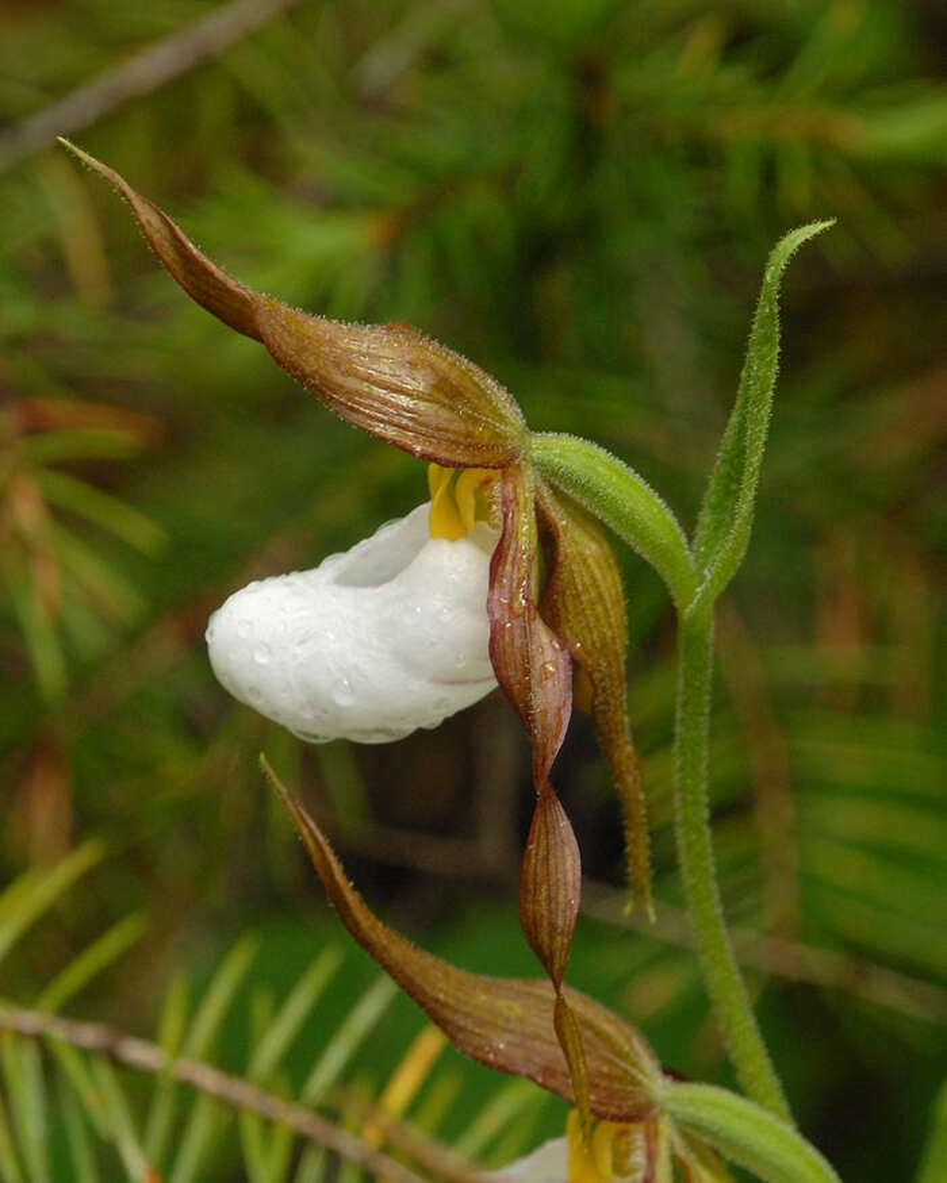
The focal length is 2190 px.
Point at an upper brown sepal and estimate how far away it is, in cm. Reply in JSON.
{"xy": [351, 356], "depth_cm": 17.9}
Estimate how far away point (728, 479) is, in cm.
17.8
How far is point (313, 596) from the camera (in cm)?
19.3
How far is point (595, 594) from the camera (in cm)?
18.6
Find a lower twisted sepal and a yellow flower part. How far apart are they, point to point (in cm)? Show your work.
Lower twisted sepal: at (497, 1003), depth: about 19.3 cm
Yellow flower part: at (455, 499), depth: about 19.5 cm
Gap across the image: about 4.5 cm
Depth gap = 19.5 - 19.3 = 0.2 cm
Distance = sqrt(gap across the image^2 + depth gap^2) = sqrt(4.5^2 + 0.2^2) = 4.5 cm
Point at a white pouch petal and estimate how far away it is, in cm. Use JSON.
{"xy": [364, 637], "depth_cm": 18.8}
